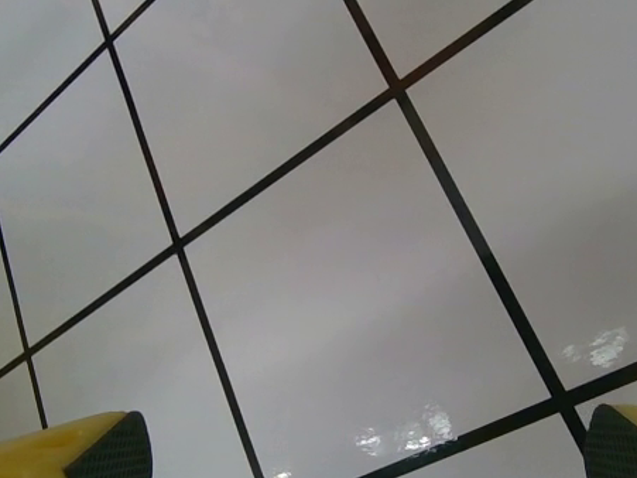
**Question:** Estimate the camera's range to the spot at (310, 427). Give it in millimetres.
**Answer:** The depth is 176 millimetres.

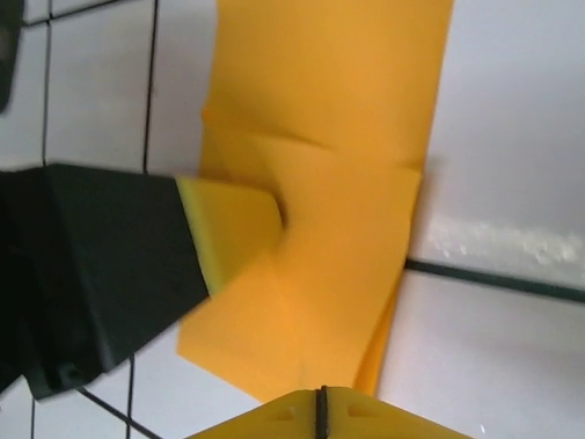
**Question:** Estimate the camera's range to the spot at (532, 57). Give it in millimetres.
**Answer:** The depth is 113 millimetres.

